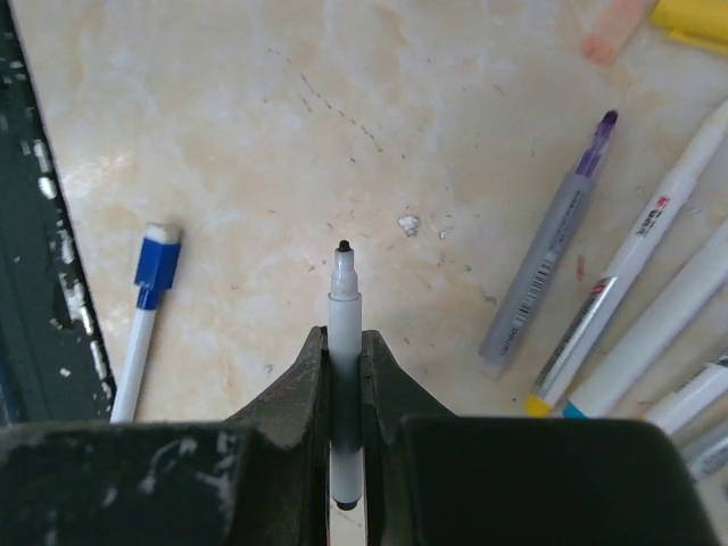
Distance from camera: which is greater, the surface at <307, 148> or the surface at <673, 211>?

The surface at <307, 148>

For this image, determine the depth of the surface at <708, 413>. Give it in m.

0.160 m

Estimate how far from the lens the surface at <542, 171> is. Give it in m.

0.169 m

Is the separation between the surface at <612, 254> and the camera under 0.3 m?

Yep

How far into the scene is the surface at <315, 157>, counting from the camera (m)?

0.190 m

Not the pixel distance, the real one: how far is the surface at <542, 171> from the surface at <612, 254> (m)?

0.041 m

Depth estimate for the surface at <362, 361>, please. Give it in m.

0.119 m

